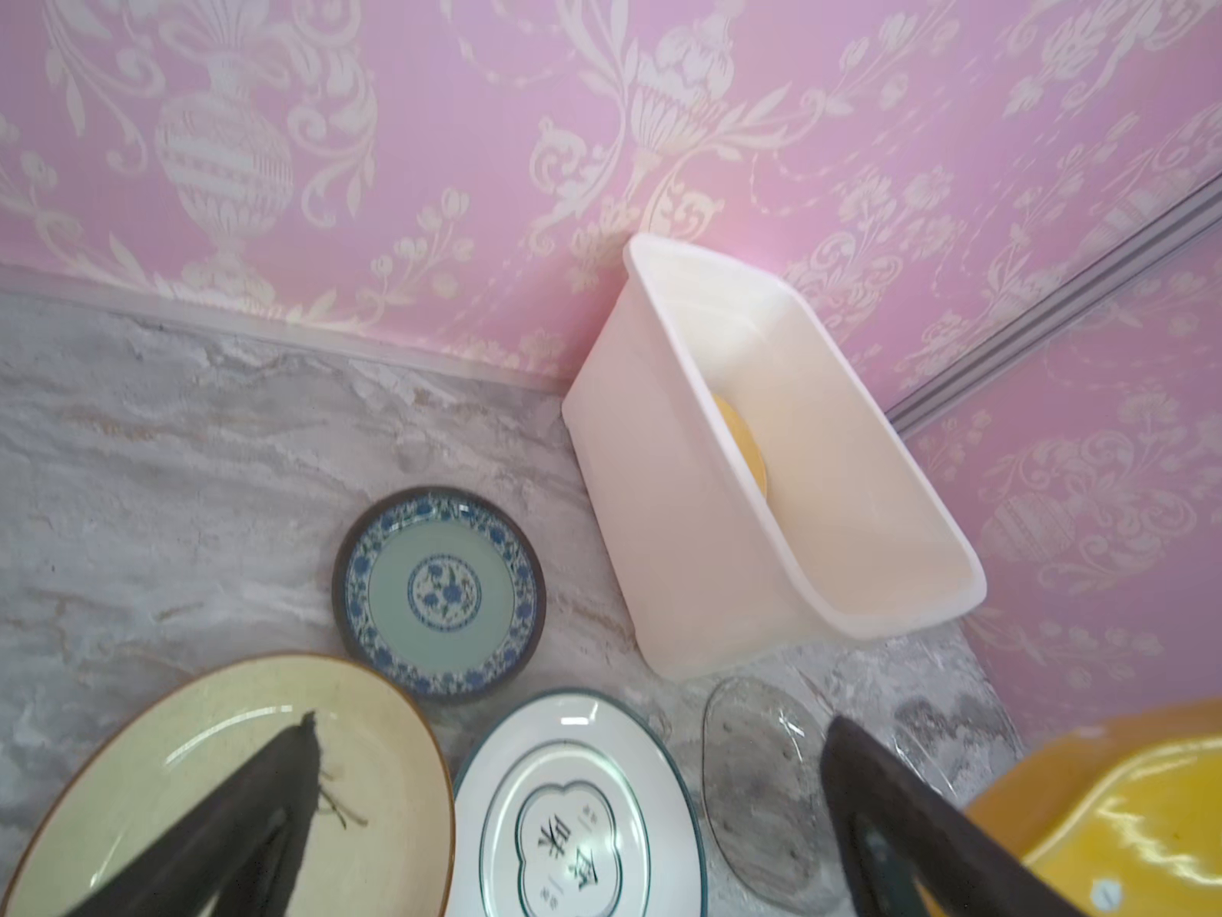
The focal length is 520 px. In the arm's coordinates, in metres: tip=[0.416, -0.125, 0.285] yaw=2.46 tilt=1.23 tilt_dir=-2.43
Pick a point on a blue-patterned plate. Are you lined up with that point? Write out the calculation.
Blue-patterned plate: pixel (440, 584)
Spot straight below the gripper: (337, 878)
Error right in the picture: about 0.027 m
Error up in the picture: about 0.161 m
Picture right, in the arm's axes = (cos(yaw), sin(yaw)) = (cos(2.46), sin(2.46)) = (-0.777, 0.630)
Picture up, in the arm's axes = (-sin(yaw), cos(yaw)) = (-0.630, -0.777)
Move = error right * picture right + error up * picture up = 0.027 * (-0.777, 0.630) + 0.161 * (-0.630, -0.777) = (-0.122, -0.108) m
Goal = tip + move = (0.416, -0.125) + (-0.122, -0.108) = (0.294, -0.233) m
Distance to move = sqrt((-0.122)^2 + (-0.108)^2) = 0.163 m
Lined up (within 0.02 m)? 0.163 >= 0.02, so no
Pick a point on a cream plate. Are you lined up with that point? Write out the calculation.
Cream plate: pixel (373, 872)
Spot straight below the gripper: (337, 878)
Error right in the picture: about 0.017 m
Error up in the picture: about 0.002 m
Picture right, in the arm's axes = (cos(yaw), sin(yaw)) = (cos(2.46), sin(2.46)) = (-0.777, 0.630)
Picture up, in the arm's axes = (-sin(yaw), cos(yaw)) = (-0.630, -0.777)
Move = error right * picture right + error up * picture up = 0.017 * (-0.777, 0.630) + 0.002 * (-0.630, -0.777) = (-0.014, 0.009) m
Goal = tip + move = (0.416, -0.125) + (-0.014, 0.009) = (0.402, -0.116) m
Distance to move = sqrt((-0.014)^2 + 0.009^2) = 0.017 m
Lined up (within 0.02 m)? 0.017 < 0.02, so yes
